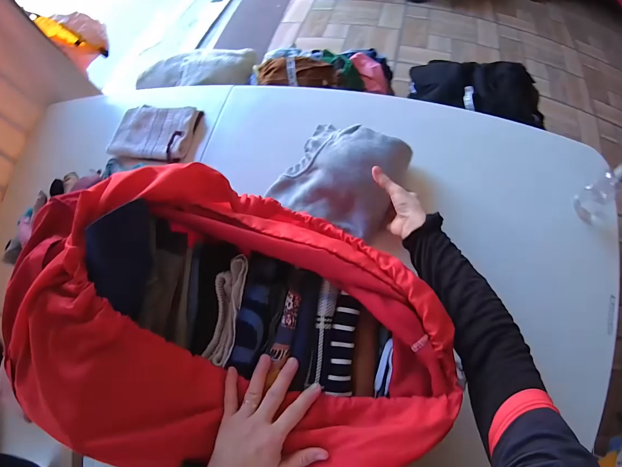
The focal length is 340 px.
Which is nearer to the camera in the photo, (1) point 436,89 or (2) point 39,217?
(2) point 39,217

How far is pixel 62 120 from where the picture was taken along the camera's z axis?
1.14m

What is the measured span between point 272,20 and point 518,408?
7.709 ft

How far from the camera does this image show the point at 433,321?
316 mm

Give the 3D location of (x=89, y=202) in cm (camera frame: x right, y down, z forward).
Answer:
(-22.9, -3.4, 29.4)

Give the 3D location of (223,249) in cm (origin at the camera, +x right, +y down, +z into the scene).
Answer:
(-10.7, 2.0, 40.8)

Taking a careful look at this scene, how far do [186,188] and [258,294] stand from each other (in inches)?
5.59

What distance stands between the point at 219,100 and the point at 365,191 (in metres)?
0.45

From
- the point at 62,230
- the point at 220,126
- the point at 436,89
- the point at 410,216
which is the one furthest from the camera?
the point at 436,89

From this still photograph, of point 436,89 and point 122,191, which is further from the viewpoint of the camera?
point 436,89

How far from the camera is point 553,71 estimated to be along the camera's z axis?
147.2cm

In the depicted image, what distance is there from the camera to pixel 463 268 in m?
0.39

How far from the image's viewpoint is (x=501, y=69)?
0.82m

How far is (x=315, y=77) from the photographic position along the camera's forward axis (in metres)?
0.89

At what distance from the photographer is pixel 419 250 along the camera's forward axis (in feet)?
1.40

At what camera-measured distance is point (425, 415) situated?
0.887ft

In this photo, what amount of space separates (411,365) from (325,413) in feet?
0.33

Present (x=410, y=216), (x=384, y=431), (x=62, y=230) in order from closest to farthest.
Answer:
(x=384, y=431) < (x=62, y=230) < (x=410, y=216)

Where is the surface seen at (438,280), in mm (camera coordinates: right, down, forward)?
(157, 57, 393)

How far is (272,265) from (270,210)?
0.07m

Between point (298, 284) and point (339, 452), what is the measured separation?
181 mm

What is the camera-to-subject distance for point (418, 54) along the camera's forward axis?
1.61m
